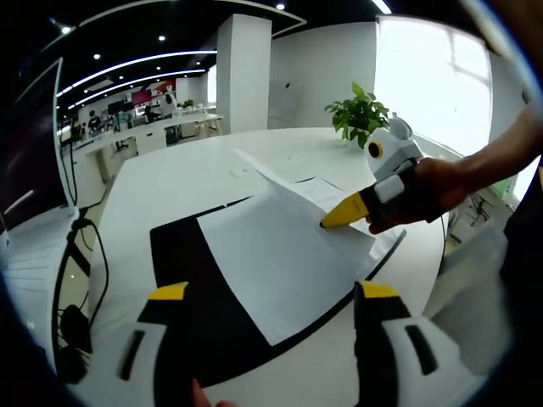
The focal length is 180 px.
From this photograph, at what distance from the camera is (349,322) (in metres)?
0.187

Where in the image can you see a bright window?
(424,76)

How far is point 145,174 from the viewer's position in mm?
559

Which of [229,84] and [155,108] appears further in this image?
[155,108]

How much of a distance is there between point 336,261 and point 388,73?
271.3 centimetres

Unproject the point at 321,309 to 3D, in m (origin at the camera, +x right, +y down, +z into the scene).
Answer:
(0.064, 0.142, 0.205)

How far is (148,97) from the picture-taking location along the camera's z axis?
128.98 inches

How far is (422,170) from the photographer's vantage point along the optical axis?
0.160 m

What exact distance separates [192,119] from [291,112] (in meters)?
1.884

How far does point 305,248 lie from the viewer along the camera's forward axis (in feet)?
0.973

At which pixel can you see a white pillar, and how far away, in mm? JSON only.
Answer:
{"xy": [243, 76], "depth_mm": 2281}

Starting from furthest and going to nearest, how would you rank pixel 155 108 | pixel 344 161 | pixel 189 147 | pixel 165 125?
pixel 155 108
pixel 165 125
pixel 189 147
pixel 344 161

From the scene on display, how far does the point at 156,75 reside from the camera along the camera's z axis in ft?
13.899

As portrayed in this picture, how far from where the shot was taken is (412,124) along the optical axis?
64.31 inches

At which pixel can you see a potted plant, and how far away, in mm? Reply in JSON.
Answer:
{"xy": [361, 114], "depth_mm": 774}

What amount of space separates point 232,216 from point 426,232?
485 millimetres

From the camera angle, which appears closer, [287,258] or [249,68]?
[287,258]

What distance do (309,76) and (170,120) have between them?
7.892 feet

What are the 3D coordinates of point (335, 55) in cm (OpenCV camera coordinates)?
(98.9, -236.2, 198.4)

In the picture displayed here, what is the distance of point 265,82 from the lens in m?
2.540
